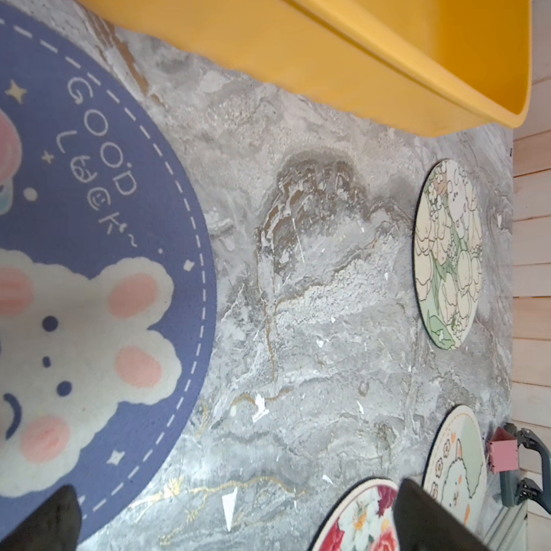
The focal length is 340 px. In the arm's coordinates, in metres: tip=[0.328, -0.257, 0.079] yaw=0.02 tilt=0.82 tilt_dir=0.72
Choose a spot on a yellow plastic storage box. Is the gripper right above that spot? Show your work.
Yellow plastic storage box: at (419, 61)
Spot straight below the gripper: (143, 432)
Error right in the image: about 0.091 m
Error up in the image: about 0.147 m
Image right, in the arm's axes = (cos(yaw), sin(yaw)) = (cos(0.02), sin(0.02)) = (1.000, 0.020)
Image up, in the arm's axes = (-sin(yaw), cos(yaw)) = (-0.020, 1.000)
Move = error right * image right + error up * image up = 0.091 * (1.000, 0.020) + 0.147 * (-0.020, 1.000) = (0.088, 0.149) m
New position = tip + move = (0.328, -0.257) + (0.088, 0.149) = (0.416, -0.108) m
Distance to move = sqrt(0.088^2 + 0.149^2) = 0.173 m
Lined up (within 0.02 m)? 0.173 >= 0.02, so no
